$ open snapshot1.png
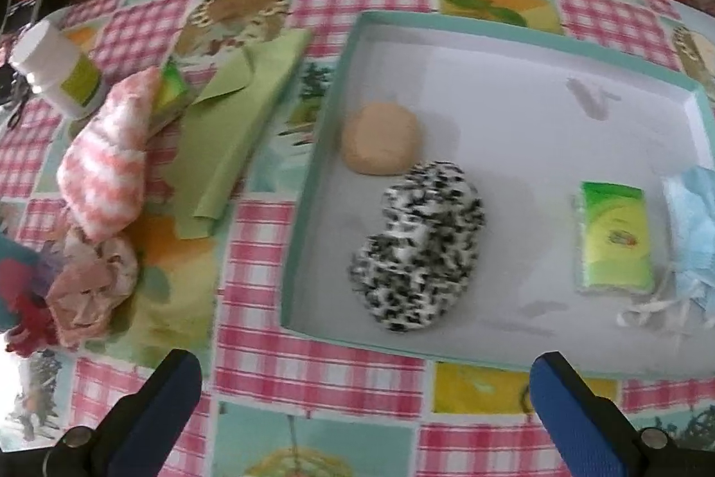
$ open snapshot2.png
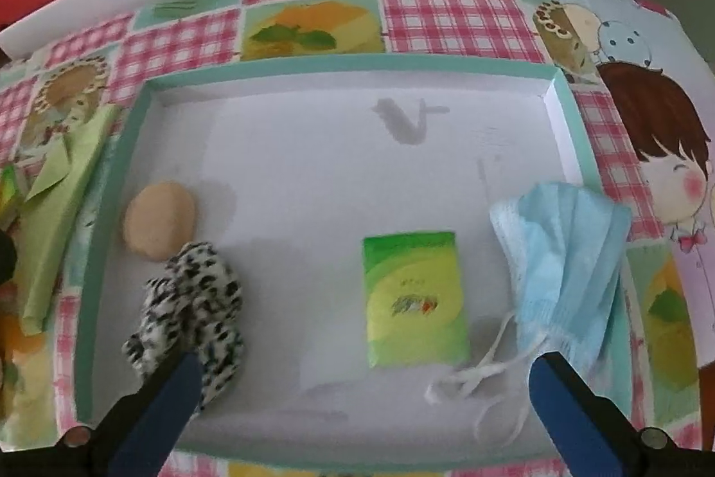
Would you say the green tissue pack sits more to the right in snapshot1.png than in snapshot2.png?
Yes
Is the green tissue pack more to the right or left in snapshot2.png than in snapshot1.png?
Left
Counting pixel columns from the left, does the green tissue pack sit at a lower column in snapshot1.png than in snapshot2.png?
No
